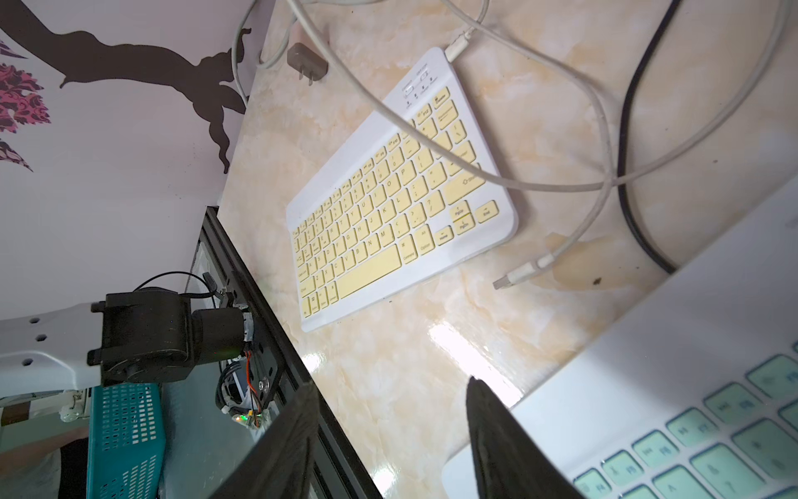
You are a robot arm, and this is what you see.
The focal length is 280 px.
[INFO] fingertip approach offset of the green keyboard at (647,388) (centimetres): 2.3
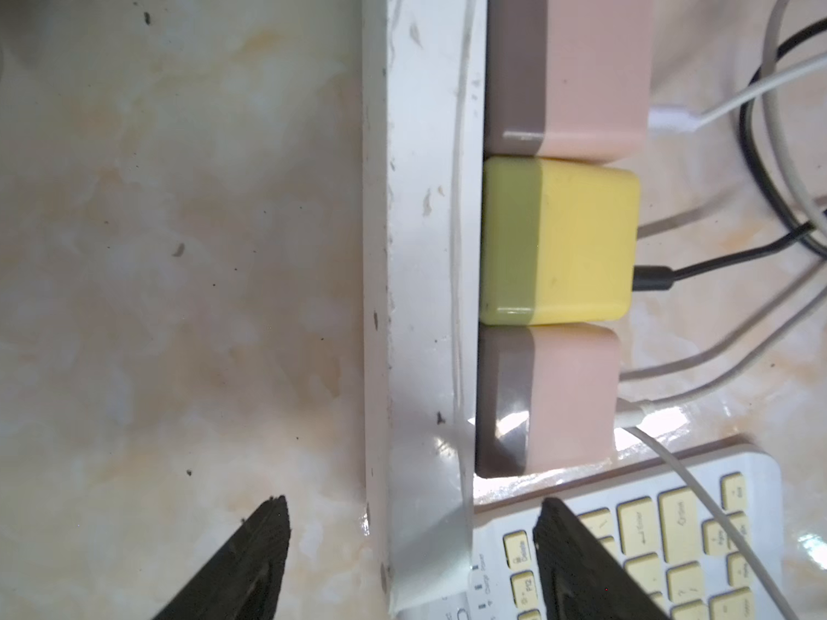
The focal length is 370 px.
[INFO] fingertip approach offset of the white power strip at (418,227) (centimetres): 2.4
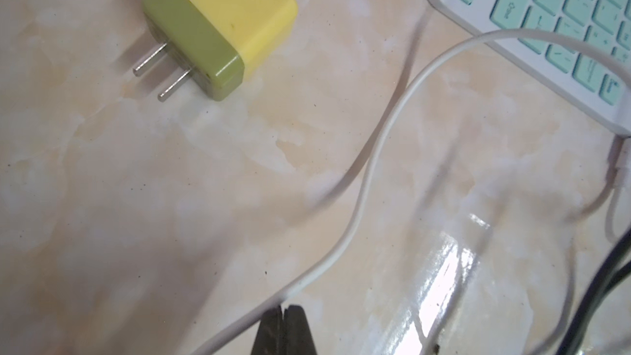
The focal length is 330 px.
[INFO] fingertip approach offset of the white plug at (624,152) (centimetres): 8.5
